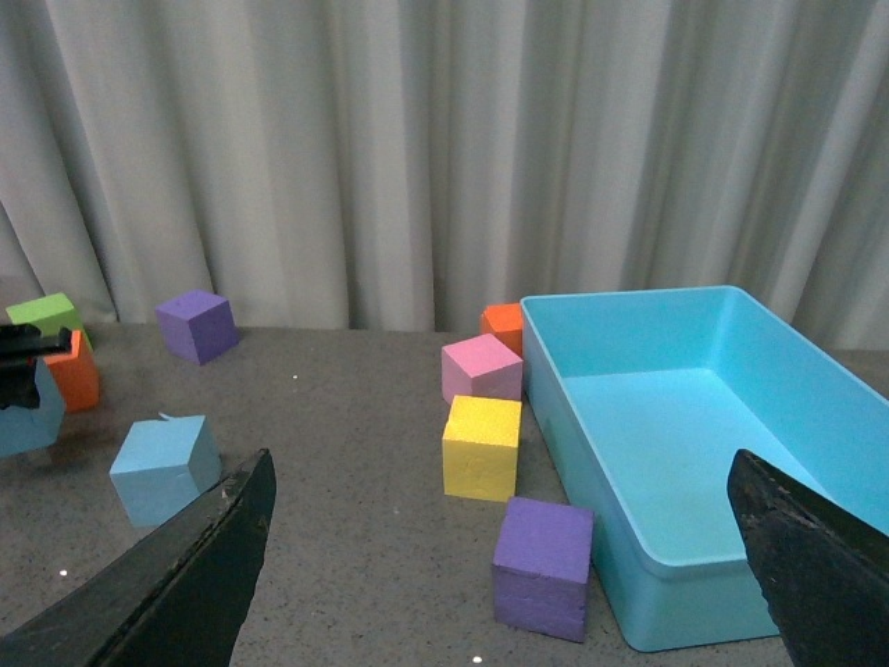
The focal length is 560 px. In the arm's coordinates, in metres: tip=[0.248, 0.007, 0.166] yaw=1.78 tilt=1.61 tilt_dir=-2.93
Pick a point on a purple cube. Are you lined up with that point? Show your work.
Purple cube: at (545, 545)
Where the gripper would land if lowered vertically: below the image
Error right in the image ≈ 0.047 m
Error up in the image ≈ 0.165 m
Image right, in the arm's axes = (cos(yaw), sin(yaw)) = (cos(1.78), sin(1.78)) = (-0.208, 0.978)
Image up, in the arm's axes = (-sin(yaw), cos(yaw)) = (-0.978, -0.208)
Move = error right × image right + error up × image up = 0.047 × (-0.208, 0.978) + 0.165 × (-0.978, -0.208) = (-0.171, 0.012) m
Target = tip + move = (0.248, 0.007) + (-0.171, 0.012) = (0.077, 0.019) m
Distance to move = √((-0.171)² + 0.012²) = 0.171 m
Lined up (within 0.02 m)? 0.171 ≥ 0.02, so no
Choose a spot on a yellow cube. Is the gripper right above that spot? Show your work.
Yellow cube: at (479, 443)
Where the gripper would land if lowered vertically: below the image
Error right in the image ≈ 0.011 m
Error up in the image ≈ 0.255 m
Image right, in the arm's axes = (cos(yaw), sin(yaw)) = (cos(1.78), sin(1.78)) = (-0.208, 0.978)
Image up, in the arm's axes = (-sin(yaw), cos(yaw)) = (-0.978, -0.208)
Move = error right × image right + error up × image up = 0.011 × (-0.208, 0.978) + 0.255 × (-0.978, -0.208) = (-0.252, -0.042) m
Target = tip + move = (0.248, 0.007) + (-0.252, -0.042) = (-0.004, -0.035) m
Distance to move = √((-0.252)² + (-0.042)²) = 0.255 m
Lined up (within 0.02 m)? 0.255 ≥ 0.02, so no
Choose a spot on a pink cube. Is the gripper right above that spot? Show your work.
Pink cube: at (479, 367)
Where the gripper would land if lowered vertically: below the image
Error right in the image ≈ 0.017 m
Error up in the image ≈ 0.362 m
Image right, in the arm's axes = (cos(yaw), sin(yaw)) = (cos(1.78), sin(1.78)) = (-0.208, 0.978)
Image up, in the arm's axes = (-sin(yaw), cos(yaw)) = (-0.978, -0.208)
Move = error right × image right + error up × image up = 0.017 × (-0.208, 0.978) + 0.362 × (-0.978, -0.208) = (-0.358, -0.059) m
Target = tip + move = (0.248, 0.007) + (-0.358, -0.059) = (-0.110, -0.052) m
Distance to move = √((-0.358)² + (-0.059)²) = 0.363 m
Lined up (within 0.02 m)? 0.363 ≥ 0.02, so no
